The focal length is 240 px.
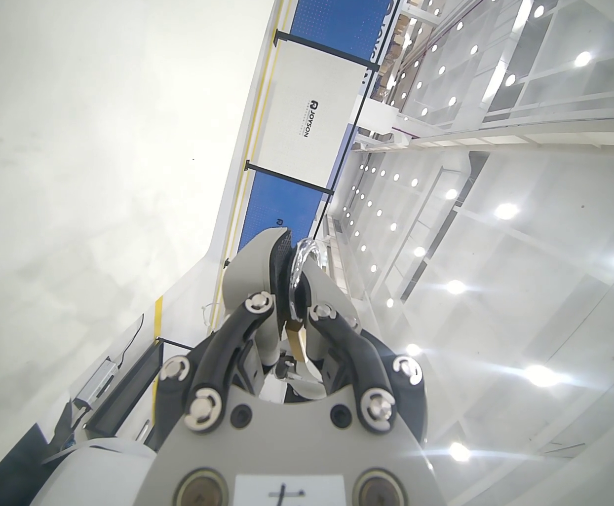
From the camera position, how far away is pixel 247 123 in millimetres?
2714

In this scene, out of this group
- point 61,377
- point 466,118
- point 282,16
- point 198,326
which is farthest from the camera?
point 466,118

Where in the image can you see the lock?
[296, 337]

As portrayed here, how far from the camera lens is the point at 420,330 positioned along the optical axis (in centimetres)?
732.5

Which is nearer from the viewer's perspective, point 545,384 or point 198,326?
point 198,326

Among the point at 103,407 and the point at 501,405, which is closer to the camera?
the point at 103,407

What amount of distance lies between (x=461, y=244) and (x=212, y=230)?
25.538 ft

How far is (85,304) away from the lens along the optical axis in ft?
0.779

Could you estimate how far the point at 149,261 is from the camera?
34.1 centimetres

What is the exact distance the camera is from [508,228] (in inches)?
226.49

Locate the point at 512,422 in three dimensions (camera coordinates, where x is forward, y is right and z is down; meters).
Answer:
(4.773, 4.421, 3.646)

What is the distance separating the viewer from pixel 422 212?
27.447ft

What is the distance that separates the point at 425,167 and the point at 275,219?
295.44 inches

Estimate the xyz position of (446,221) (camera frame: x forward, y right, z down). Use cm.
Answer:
(754.4, 443.0, -99.2)

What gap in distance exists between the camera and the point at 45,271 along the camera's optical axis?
0.575 ft

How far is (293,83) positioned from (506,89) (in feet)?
22.620

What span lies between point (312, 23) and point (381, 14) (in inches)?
29.91

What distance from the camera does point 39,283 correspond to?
173 millimetres
